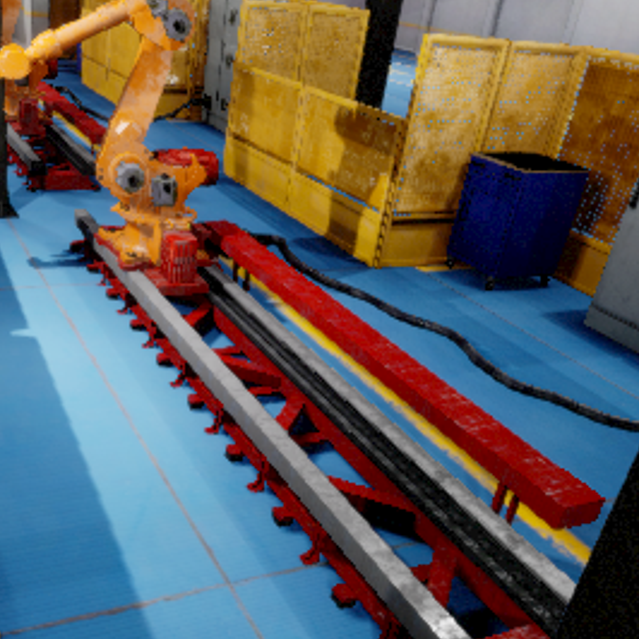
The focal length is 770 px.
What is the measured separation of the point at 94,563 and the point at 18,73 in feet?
12.4

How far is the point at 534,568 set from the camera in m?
3.60

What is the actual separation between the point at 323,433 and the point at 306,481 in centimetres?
108

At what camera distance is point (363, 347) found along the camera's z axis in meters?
5.04

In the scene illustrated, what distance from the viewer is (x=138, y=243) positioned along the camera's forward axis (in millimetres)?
6484

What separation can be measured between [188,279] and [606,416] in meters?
3.30

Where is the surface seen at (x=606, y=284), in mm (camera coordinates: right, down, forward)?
(2554, -250, 7616)

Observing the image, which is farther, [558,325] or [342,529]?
[558,325]

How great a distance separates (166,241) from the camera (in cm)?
607

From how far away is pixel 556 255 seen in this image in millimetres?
8579

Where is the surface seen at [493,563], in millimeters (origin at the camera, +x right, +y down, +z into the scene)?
(812, 1180, 3707)

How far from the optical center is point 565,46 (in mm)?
8588

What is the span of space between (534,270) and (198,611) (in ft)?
19.8

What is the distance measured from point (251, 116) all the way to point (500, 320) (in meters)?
4.92

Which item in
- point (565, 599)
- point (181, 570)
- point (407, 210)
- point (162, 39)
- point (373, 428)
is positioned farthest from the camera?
point (407, 210)

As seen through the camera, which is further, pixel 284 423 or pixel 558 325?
pixel 558 325

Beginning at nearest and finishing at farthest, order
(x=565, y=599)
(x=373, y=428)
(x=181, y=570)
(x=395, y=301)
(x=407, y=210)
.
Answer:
(x=565, y=599) → (x=181, y=570) → (x=373, y=428) → (x=395, y=301) → (x=407, y=210)

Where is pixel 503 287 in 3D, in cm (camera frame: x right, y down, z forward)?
(186, -27, 856)

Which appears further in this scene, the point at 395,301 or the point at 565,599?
the point at 395,301

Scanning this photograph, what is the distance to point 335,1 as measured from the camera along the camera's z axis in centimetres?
3784

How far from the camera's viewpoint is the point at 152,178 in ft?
20.8

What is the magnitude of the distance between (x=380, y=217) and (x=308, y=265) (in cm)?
88

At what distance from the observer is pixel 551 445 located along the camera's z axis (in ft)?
18.1
